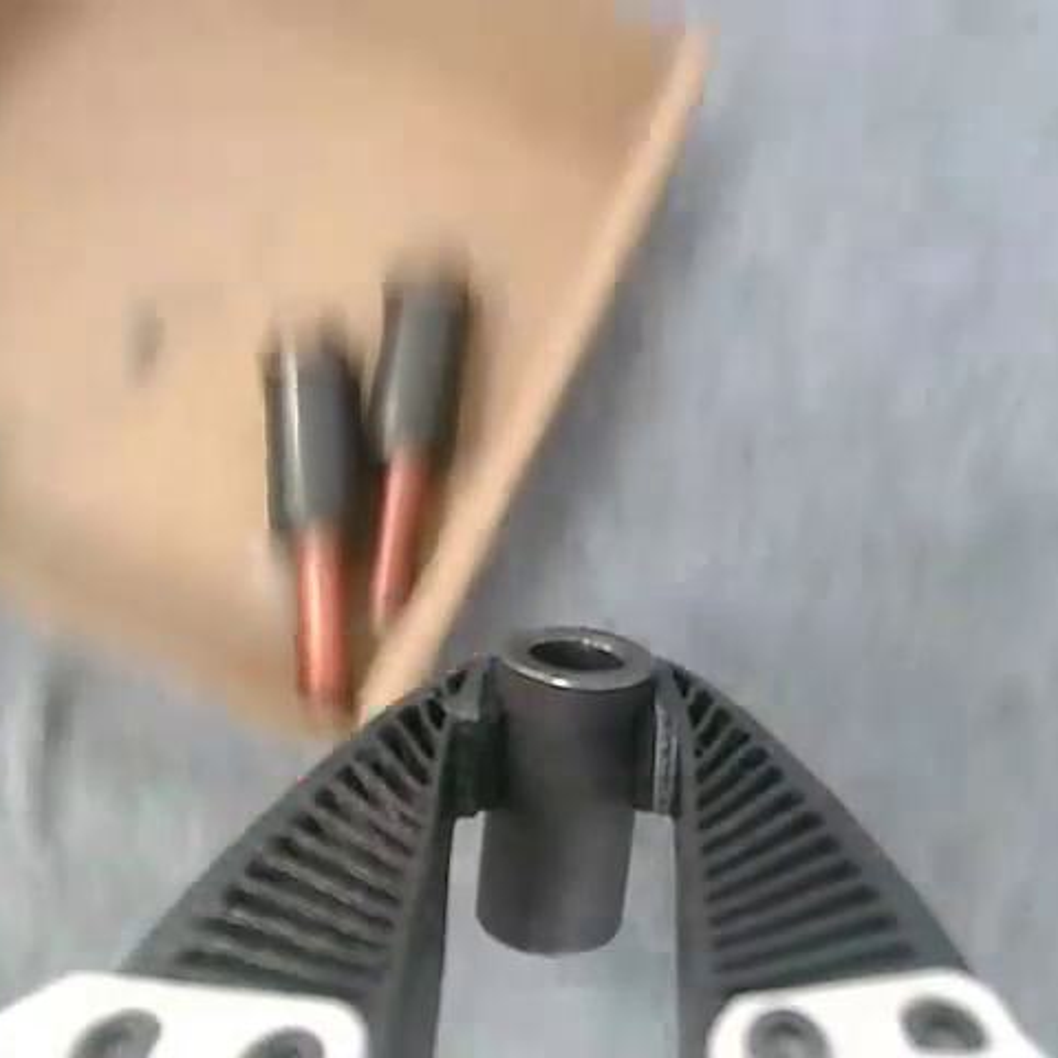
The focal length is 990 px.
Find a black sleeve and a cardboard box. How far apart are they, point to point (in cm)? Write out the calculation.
Black sleeve: pixel (560, 792), depth ≈ 11.2 cm
Cardboard box: pixel (109, 199), depth ≈ 23.6 cm
Difference in the image plane ≈ 15.9 cm
Depth difference = 23.6 − 11.2 = 12.4 cm
Total distance = √(difference in the image plane² + depth difference²) = √(15.9² + 12.4²) = 20.2 cm
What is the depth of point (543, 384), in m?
0.200
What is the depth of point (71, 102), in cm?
24.5
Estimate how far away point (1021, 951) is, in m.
0.195
